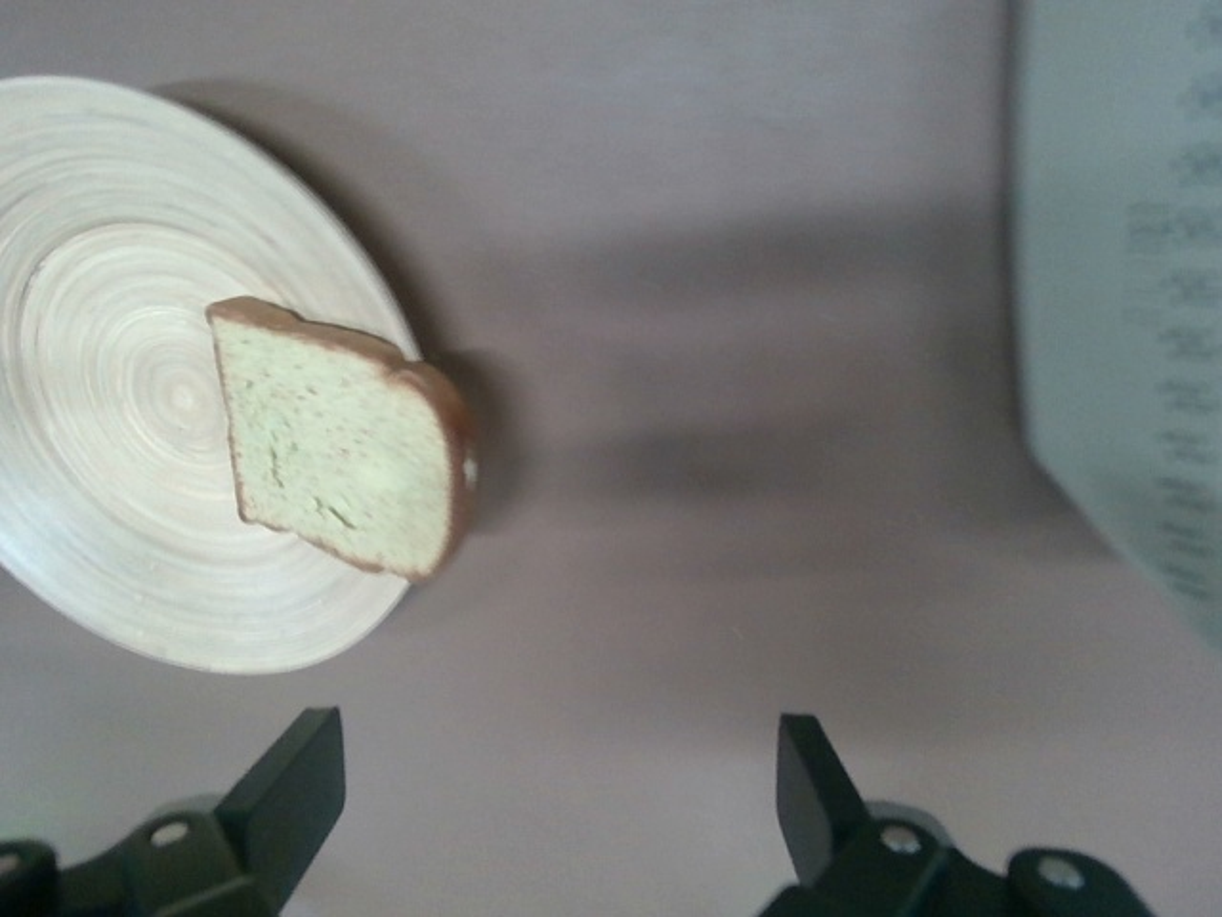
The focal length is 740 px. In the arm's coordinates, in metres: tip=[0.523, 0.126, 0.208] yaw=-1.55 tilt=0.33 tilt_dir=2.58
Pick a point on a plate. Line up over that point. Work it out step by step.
Plate: pixel (142, 214)
Going straight down, the gripper lands at: (668, 420)
Offset right in the image: about -0.247 m
Offset up in the image: about 0.097 m
Image right, in the arm's axes = (cos(yaw), sin(yaw)) = (cos(-1.55), sin(-1.55)) = (0.021, -1.000)
Image up, in the arm's axes = (-sin(yaw), cos(yaw)) = (1.000, 0.021)
Move = offset right * image right + offset up * image up = -0.247 * (0.021, -1.000) + 0.097 * (1.000, 0.021) = (0.092, 0.249) m
New position = tip + move = (0.523, 0.126) + (0.092, 0.249) = (0.615, 0.375) m
Distance to move = sqrt(0.092^2 + 0.249^2) = 0.265 m
Lined up before moving (within 0.02 m)? 0.265 >= 0.02, so no
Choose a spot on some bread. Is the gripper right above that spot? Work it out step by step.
Bread: pixel (350, 434)
Going straight down, the gripper lands at: (668, 420)
Offset right in the image: about -0.136 m
Offset up in the image: about 0.006 m
Image right, in the arm's axes = (cos(yaw), sin(yaw)) = (cos(-1.55), sin(-1.55)) = (0.021, -1.000)
Image up, in the arm's axes = (-sin(yaw), cos(yaw)) = (1.000, 0.021)
Move = offset right * image right + offset up * image up = -0.136 * (0.021, -1.000) + 0.006 * (1.000, 0.021) = (0.003, 0.136) m
New position = tip + move = (0.523, 0.126) + (0.003, 0.136) = (0.526, 0.262) m
Distance to move = sqrt(0.003^2 + 0.136^2) = 0.136 m
Lined up (within 0.02 m)? 0.136 >= 0.02, so no
